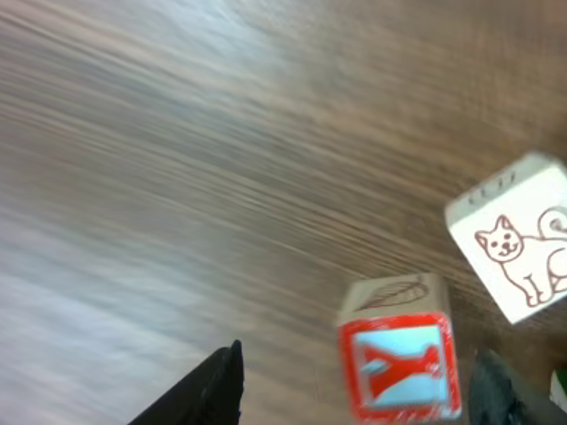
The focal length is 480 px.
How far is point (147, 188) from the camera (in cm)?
15.8
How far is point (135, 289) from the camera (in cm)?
16.6
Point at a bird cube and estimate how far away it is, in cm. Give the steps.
Pixel: (394, 323)
Opposite edges: (388, 279), (405, 422)
Apparent size = √((405 - 388)² + (422 - 279)²) = 144 px
Real size ≈ 3.9 cm
Distance from the camera = focal length × real size / apparent size = 480 × 3.9 / 144 = 13.0 cm
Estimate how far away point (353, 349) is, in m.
0.123
